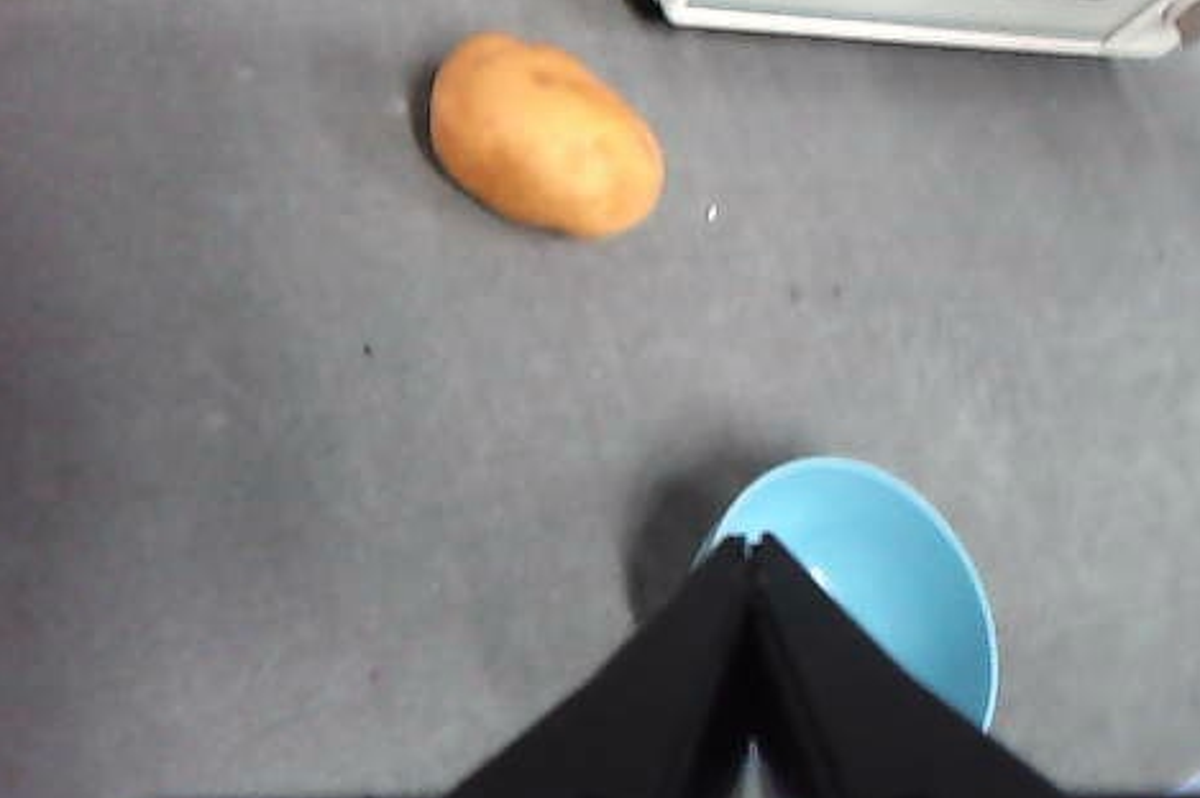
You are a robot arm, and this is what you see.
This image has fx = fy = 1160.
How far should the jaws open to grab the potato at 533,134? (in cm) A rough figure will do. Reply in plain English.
The potato at 533,134 measures 6 centimetres across.

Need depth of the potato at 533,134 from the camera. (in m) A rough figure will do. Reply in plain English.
The potato at 533,134 has a depth from the camera of 0.42 metres.

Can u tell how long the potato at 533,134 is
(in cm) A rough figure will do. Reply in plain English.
From one end to the other, the potato at 533,134 is roughly 9 centimetres.

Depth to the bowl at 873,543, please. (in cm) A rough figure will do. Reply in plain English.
From the viewpoint of this photo, the bowl at 873,543 is 44 centimetres away.

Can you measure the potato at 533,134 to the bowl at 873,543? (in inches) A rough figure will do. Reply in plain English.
The potato at 533,134 and the bowl at 873,543 are 8 inches apart.

